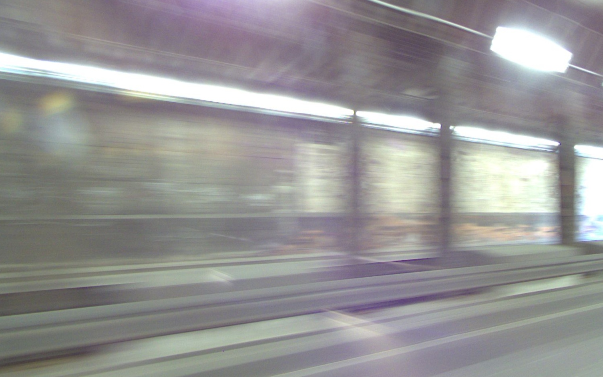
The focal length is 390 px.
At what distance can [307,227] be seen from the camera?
1168 centimetres

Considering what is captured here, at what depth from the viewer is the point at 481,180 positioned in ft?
51.0

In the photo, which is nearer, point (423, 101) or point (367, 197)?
point (367, 197)

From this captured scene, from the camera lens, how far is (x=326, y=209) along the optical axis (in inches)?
480

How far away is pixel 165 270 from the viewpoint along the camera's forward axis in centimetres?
932

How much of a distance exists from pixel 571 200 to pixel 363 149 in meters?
5.08

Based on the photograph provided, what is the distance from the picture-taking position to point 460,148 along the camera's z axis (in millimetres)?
6016

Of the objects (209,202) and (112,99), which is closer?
(112,99)

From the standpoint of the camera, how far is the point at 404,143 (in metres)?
13.7

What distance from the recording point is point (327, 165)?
40.1ft

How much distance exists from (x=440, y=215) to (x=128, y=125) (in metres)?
7.47

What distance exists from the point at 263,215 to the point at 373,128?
20.4 feet

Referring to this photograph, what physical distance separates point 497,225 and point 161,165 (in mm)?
13055

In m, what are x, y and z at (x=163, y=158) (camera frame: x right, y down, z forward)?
(-3.39, -0.70, 9.99)

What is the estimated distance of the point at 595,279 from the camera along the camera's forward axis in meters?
7.11

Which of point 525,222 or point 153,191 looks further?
point 525,222

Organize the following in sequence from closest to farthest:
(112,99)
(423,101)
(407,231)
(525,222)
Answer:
(423,101) < (112,99) < (407,231) < (525,222)

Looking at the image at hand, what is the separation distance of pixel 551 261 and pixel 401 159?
7.67 meters

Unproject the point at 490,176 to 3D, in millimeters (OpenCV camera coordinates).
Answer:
(7785, -489, 15848)

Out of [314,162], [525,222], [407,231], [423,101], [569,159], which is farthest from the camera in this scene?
[525,222]

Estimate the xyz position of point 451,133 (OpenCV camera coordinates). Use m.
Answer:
(2.27, -0.80, 5.87)

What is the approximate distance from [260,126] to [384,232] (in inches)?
210

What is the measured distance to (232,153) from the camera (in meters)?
10.8
